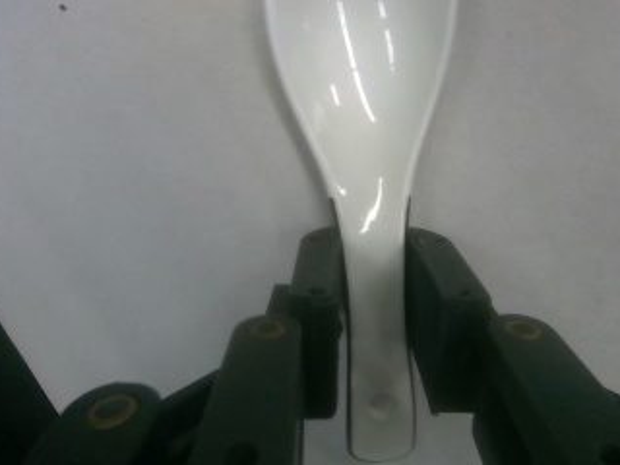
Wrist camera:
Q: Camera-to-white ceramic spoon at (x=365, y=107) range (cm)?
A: The camera is 8.8 cm from the white ceramic spoon at (x=365, y=107).
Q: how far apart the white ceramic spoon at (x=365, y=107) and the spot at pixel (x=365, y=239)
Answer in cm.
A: Roughly 2.8 cm.
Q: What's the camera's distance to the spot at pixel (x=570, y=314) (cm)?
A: It's roughly 10.8 cm from the lens.
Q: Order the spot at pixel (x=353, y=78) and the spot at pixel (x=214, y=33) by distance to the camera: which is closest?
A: Closer: the spot at pixel (x=353, y=78)
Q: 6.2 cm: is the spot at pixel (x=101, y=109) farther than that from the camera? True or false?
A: True
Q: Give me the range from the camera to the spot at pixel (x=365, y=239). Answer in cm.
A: The depth is 8.9 cm.
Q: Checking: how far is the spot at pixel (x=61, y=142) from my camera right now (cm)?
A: Close to 11.5 cm.
